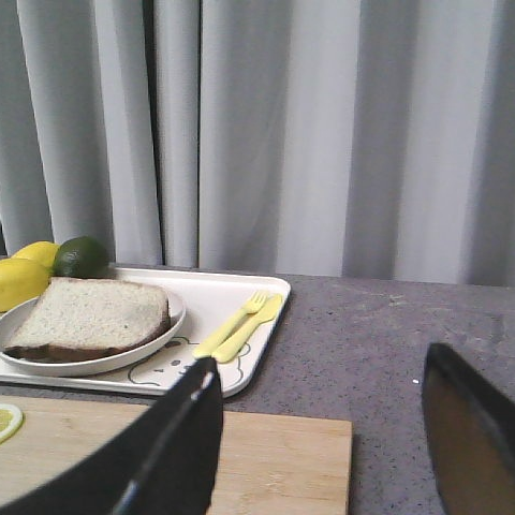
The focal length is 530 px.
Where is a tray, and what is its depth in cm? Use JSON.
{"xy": [210, 295], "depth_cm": 70.2}
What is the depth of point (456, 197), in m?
0.736
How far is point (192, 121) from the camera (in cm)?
73.5
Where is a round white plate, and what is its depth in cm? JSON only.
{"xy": [13, 319], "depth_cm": 58.8}
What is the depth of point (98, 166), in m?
0.816
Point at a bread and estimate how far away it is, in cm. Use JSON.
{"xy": [85, 319], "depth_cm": 54.9}
